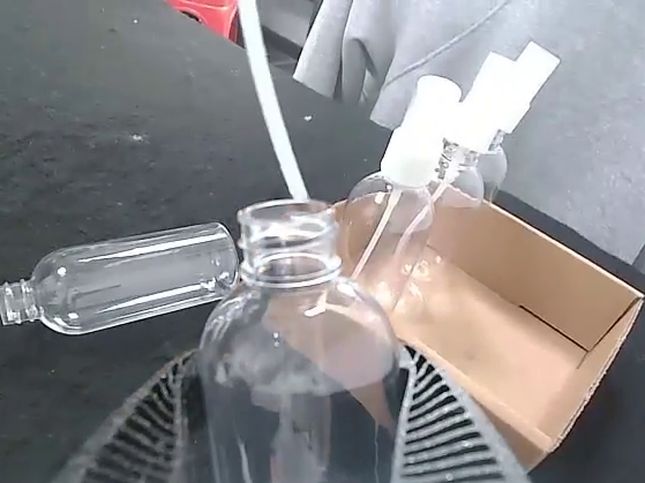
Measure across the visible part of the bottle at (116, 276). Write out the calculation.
Physical size ≈ 4.2 cm
Endpoints: (107, 241), (128, 322)
Apparent size = sqrt((128 - 107)^2 + (322 - 241)^2) = 84 px
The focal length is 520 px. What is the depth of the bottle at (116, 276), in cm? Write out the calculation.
Depth = focal length * physical size / apparent size = 520 * 4.2 / 84 = 26.0 cm
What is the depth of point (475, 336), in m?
0.30
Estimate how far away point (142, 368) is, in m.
0.25
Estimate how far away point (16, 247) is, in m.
0.29
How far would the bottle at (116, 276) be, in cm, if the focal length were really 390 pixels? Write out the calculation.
Depth = focal length * physical size / apparent size = 390 * 4.2 / 84 = 19.5 cm
